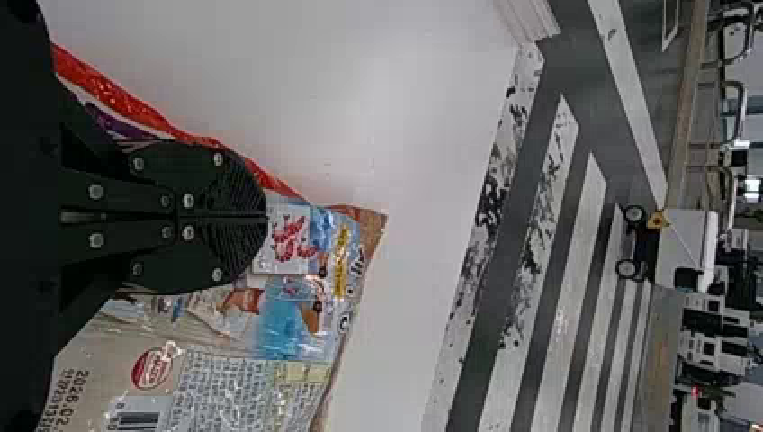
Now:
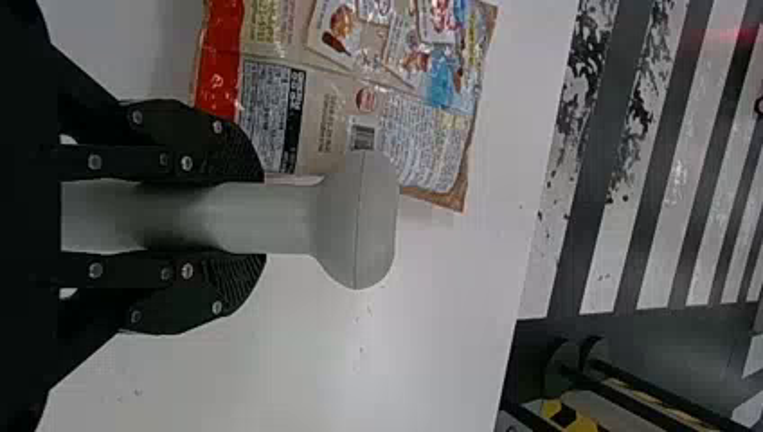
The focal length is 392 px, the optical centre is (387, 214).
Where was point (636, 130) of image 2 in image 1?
[526, 279]
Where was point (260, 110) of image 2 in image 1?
out of view
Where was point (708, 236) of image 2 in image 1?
[585, 384]
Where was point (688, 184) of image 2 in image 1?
[568, 334]
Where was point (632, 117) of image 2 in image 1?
[524, 267]
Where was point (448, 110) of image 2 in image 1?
[297, 359]
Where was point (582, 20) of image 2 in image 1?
[486, 180]
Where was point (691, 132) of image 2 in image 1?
[571, 286]
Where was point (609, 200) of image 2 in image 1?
[501, 345]
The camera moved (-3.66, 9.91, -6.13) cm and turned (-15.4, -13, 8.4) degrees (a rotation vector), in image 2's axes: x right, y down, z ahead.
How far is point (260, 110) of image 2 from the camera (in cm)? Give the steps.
Match in image 1: out of view, so can't triangulate
Depth ~ 21.7 cm
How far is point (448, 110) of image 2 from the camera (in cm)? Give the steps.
Match in image 1: (297, 359)
Lens distortion: small
Corrected for the turn = (297, 359) rotated by (15.4, 13, -8.4) degrees = (403, 250)
Shift in y = 250 - 110 = 140 px
Pixels from centre = 250 - 214 = 36 px
Depth = (focal length * move down - pixels from centre * move ahead) / shift = (392 * 9.91 - 36 * (-6.13)) / 140 = (3884.72 - (-220.68)) / 140 = 4105.4 / 140 = 29.3 cm
